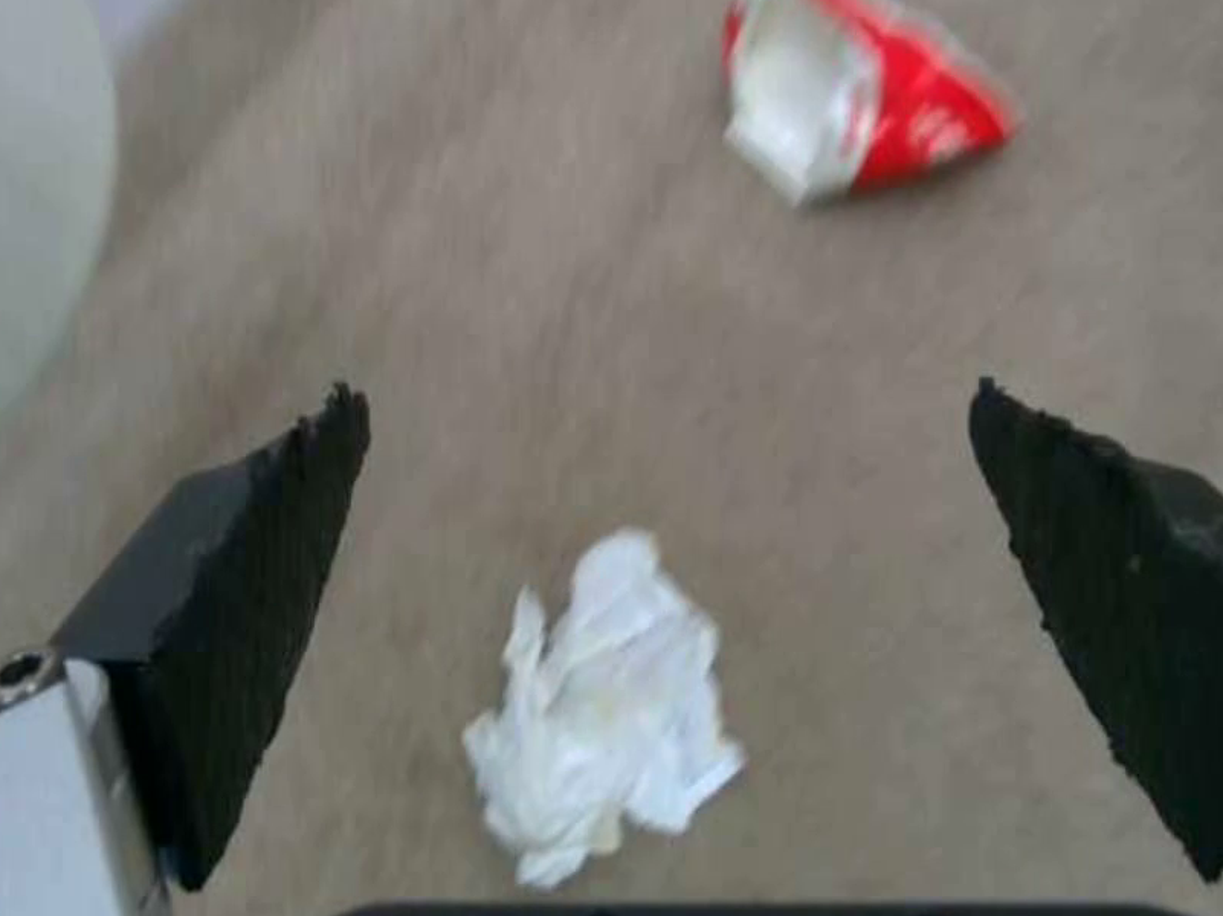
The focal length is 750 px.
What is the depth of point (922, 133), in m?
0.378
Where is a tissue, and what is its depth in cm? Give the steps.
Position in the image: (597, 712)
Edge pixels: (467, 759), (718, 651)
Size in pixels = √((718 − 467)² + (759 − 651)²) = 273 px
Actual size ≈ 11.4 cm
Distance from the camera = focal length × actual size / size in pixels = 750 × 11.4 / 273 = 31.3 cm
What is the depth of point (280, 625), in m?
0.096
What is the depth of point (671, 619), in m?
0.318
